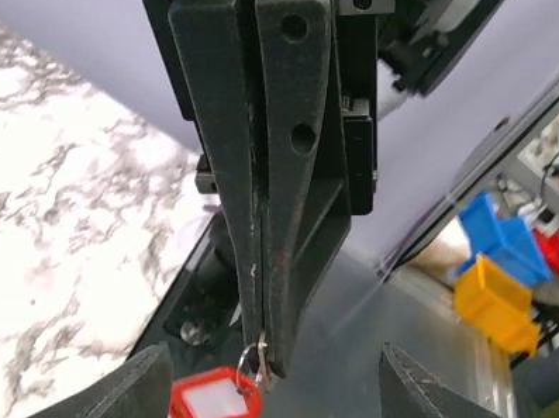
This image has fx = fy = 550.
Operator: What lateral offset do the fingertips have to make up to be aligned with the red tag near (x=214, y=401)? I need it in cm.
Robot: Left by 2.2cm
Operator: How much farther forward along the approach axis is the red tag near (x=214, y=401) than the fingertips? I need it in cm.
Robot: 0.9cm
